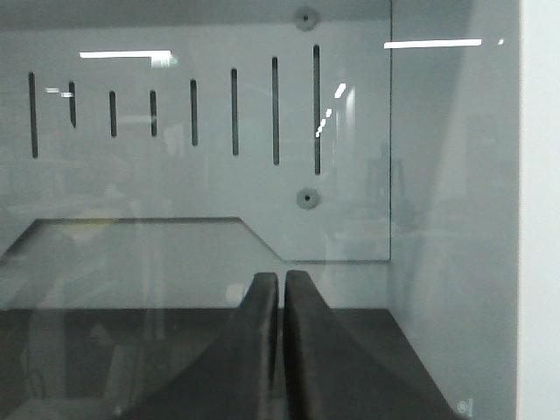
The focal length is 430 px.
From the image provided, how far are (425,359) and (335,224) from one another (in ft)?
1.255

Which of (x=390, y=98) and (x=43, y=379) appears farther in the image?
(x=390, y=98)

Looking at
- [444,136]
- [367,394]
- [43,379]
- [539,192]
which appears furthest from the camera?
[43,379]

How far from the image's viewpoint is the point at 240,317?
9.6cm

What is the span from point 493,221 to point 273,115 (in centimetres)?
72.0

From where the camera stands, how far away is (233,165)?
3.351 feet

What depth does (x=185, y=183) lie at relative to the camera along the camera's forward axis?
1.030 m

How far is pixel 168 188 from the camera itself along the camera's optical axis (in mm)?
1033

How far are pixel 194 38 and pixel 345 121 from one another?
399 mm

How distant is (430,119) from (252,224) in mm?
530

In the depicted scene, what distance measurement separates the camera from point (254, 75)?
1005mm

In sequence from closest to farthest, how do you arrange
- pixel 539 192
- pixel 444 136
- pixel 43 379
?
pixel 539 192 → pixel 444 136 → pixel 43 379

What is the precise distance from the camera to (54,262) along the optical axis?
1075 mm

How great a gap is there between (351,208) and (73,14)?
0.793 m

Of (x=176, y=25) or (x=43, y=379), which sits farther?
(x=176, y=25)

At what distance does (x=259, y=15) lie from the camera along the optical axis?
39.41 inches

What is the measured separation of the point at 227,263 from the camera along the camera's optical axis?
106.2cm

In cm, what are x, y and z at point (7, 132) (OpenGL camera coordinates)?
(-65.5, 15.0, -103.2)

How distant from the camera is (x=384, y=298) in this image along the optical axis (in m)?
1.025

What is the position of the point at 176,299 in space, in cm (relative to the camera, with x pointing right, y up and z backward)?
(-26.4, -25.9, -107.6)

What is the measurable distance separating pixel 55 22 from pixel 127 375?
2.658ft

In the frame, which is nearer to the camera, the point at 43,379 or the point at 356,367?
the point at 356,367

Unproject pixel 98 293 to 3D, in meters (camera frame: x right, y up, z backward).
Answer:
(-0.460, -0.245, -1.084)
